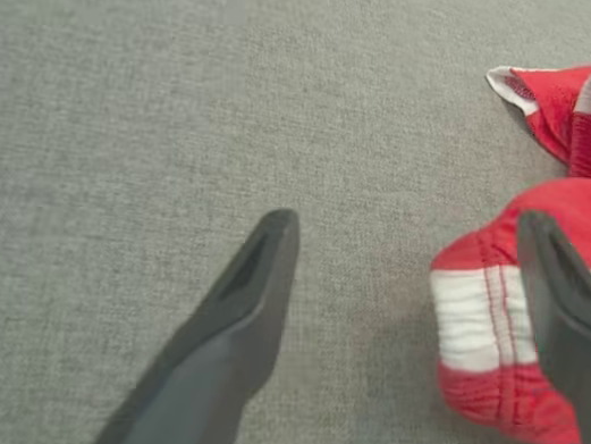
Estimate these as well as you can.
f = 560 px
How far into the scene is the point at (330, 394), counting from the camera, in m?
0.151 m.

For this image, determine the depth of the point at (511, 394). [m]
0.123 m.

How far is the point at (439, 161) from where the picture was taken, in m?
0.207 m.

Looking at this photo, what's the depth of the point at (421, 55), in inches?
9.6 in.

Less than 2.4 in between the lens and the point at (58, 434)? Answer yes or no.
No.

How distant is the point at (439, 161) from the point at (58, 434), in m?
0.148 m.

